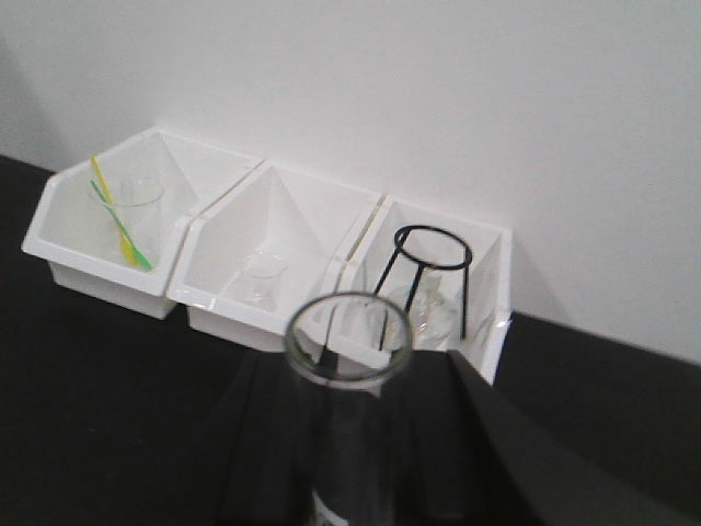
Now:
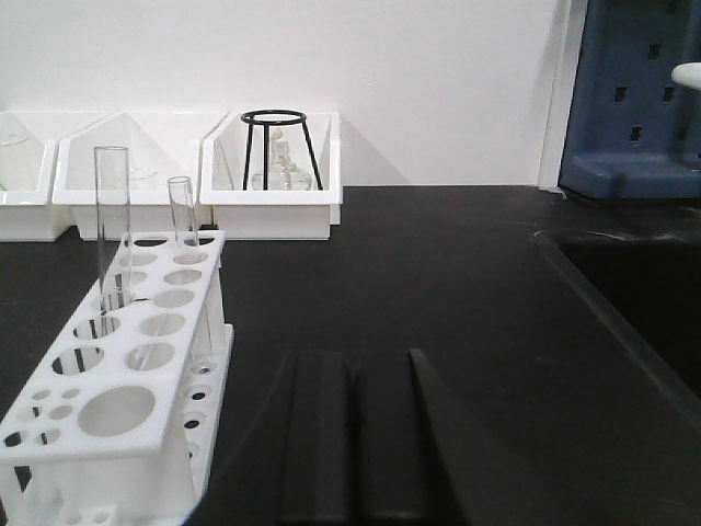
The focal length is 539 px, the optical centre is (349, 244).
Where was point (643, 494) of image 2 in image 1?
out of view
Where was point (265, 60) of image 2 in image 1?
[444, 152]
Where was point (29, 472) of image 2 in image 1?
out of view
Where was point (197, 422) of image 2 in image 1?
out of view
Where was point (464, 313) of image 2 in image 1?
out of view
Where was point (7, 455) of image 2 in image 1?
out of view
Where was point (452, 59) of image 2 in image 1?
[685, 212]
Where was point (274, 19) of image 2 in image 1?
[470, 110]
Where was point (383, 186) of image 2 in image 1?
[538, 322]
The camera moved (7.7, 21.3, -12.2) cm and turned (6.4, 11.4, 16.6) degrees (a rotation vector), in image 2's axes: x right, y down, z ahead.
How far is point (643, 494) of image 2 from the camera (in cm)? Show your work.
Same point in image 1: out of view, so can't triangulate
Estimated depth ~ 31.4 cm
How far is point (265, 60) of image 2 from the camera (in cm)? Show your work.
Same point in image 1: (444, 152)
Lens distortion: small
Corrected for the turn = (444, 152) rotated by (-6.4, -11.4, -16.6) degrees = (316, 206)
Parallax in y = 206 - 60 = 146 px
Pixels from centre = 206 - 244 = -38 px
Depth = (focal length * move down - pixels from centre * move ahead) / parallax = (539 * 21.3 - (-38) * (-12.2)) / 146 = (11480.7 - 463.6) / 146 = 11017.1 / 146 = 75.5 cm
